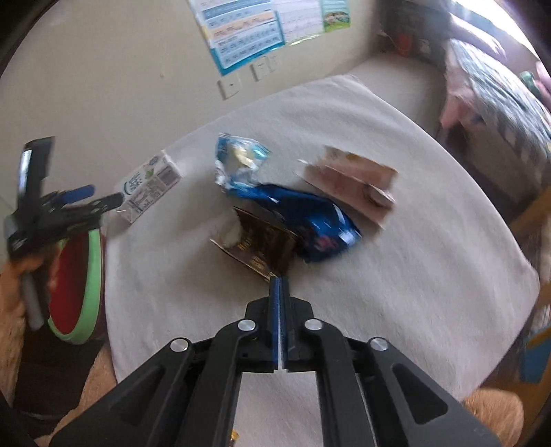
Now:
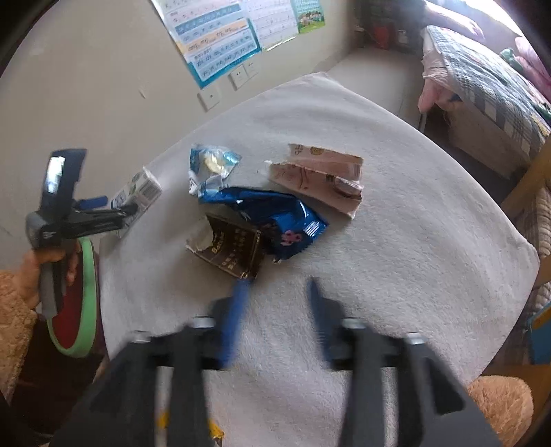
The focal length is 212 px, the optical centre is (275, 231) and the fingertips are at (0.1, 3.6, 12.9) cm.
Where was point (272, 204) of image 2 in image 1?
[308, 206]
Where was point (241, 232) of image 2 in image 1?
[272, 231]
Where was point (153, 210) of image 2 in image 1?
[170, 197]
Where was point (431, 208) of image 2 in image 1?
[451, 226]
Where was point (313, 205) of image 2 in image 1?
[347, 211]
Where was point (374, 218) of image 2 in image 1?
[401, 230]
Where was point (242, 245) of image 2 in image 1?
[272, 244]
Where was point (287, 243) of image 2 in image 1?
[321, 247]
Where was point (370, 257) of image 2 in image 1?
[395, 268]
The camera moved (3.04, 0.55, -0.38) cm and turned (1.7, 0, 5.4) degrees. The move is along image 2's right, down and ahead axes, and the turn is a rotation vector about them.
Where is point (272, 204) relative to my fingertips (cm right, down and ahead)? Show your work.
Match in image 1: (308, 206)
Lens distortion: small
Without the rotation = (308, 206) rotated by (-1.7, 0, -5.4) degrees = (306, 209)
Disparity in x = 306 - 272 = 34 px
Pixels from centre = 306 - 275 = 31 px
Depth = (focal length * move right - pixels from centre * move ahead) / disparity = (212 * 3.04 - 31 * (-0.38)) / 34 = (644.48 - (-11.78)) / 34 = 656.26 / 34 = 19.3 cm
Right of the camera = (x - centre x) * depth / focal length = (272 - 275) * 19.3 / 212 = -0.3 cm
Down from the camera = (y - centre y) * depth / focal length = (204 - 231) * 19.3 / 212 = -2.5 cm
From the fingertips = (right, down, depth) - fingertips = (-0.3, -2.5, 19.3) - (0.1, 3.6, 12.9) = (-0.4, -6.1, 6.4) cm
Between the fingers? no
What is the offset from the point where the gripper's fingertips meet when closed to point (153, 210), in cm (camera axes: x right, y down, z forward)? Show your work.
Match in image 1: (170, 197)
Lens distortion: too large to triangulate
Depth: about 28.8 cm
Right of the camera: about -19.0 cm
Down from the camera: about -3.3 cm
From the fingertips = (right, down, depth) - fingertips = (-19.0, -3.3, 28.8) - (0.1, 3.6, 12.9) = (-19.1, -6.9, 15.9) cm
Between the fingers? no
